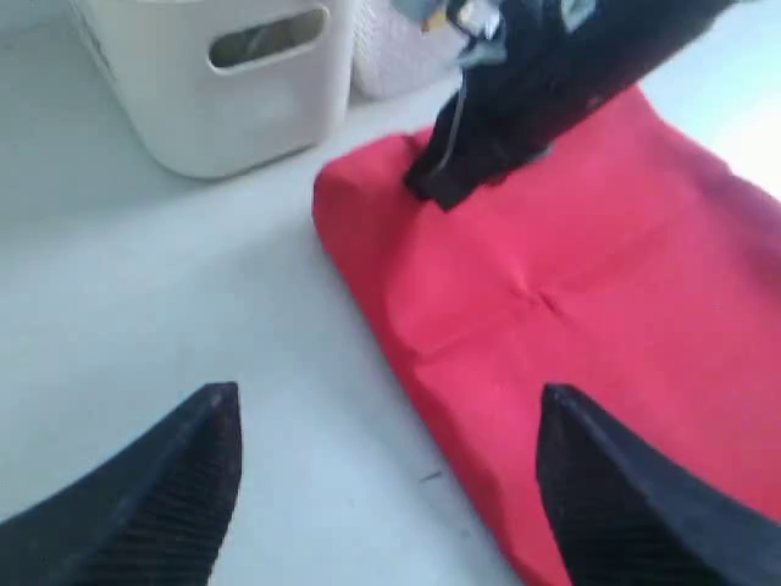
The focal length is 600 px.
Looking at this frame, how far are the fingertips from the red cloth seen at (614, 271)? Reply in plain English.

The gap between the jaw tips and the red cloth is about 13.1 inches.

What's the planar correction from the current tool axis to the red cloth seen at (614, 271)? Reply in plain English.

To line the gripper up with the red cloth seen at (614, 271) in its own frame, it should move 6.0 inches to the right and 3.0 inches down.

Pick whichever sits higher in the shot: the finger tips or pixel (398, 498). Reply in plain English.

In the shot, the finger tips appear higher than pixel (398, 498).

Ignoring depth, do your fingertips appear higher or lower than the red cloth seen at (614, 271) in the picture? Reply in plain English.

The fingertips are lower in the picture.

